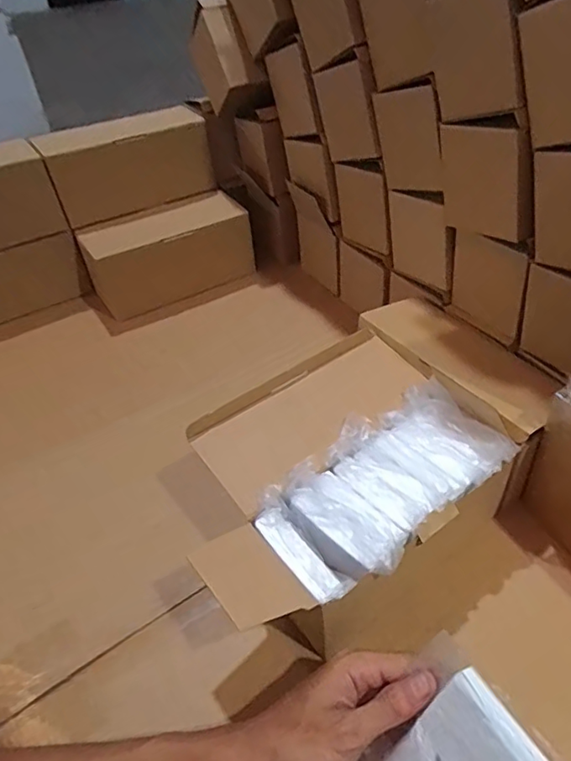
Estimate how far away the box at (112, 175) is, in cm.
75.9
